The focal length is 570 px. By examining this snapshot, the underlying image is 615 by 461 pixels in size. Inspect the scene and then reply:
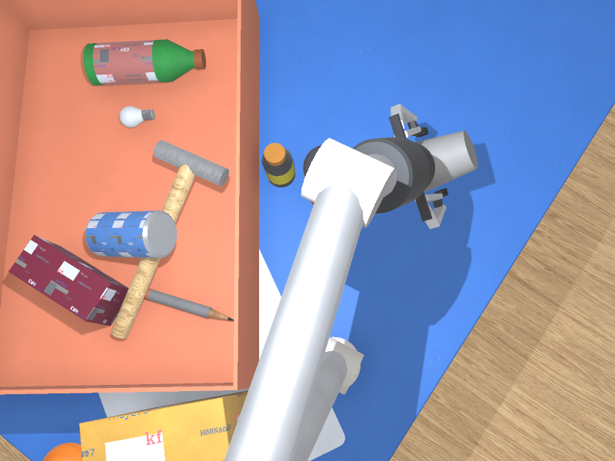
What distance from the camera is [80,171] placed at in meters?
0.911

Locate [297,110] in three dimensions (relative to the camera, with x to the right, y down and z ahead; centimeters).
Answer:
(-1.7, -19.3, 91.6)

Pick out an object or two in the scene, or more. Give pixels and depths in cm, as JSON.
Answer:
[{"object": "box", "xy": [70, 281], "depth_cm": 78.2}, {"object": "hammer", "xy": [173, 209], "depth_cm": 81.3}, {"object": "bottle", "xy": [278, 165], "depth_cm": 81.3}, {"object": "bulb", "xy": [134, 116], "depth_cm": 89.6}]

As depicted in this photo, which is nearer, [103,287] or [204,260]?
[103,287]

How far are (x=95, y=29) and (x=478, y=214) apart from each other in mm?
703

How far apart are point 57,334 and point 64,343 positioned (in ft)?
0.059

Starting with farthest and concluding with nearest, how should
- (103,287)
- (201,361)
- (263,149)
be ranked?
(263,149), (201,361), (103,287)

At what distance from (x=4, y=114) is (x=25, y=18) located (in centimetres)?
17.7

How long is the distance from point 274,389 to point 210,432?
0.248 m

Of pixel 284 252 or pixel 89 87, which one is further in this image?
pixel 89 87

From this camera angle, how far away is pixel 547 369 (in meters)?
1.405

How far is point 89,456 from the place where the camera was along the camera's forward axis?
0.586 metres

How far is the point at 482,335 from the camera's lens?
1.433m

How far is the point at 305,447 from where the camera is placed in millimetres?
458

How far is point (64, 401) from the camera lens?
2.728 ft

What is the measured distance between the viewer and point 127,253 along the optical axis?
0.798 metres

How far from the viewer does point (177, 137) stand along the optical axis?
91.4cm

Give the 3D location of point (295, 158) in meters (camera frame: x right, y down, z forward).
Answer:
(-0.019, -0.113, 0.897)
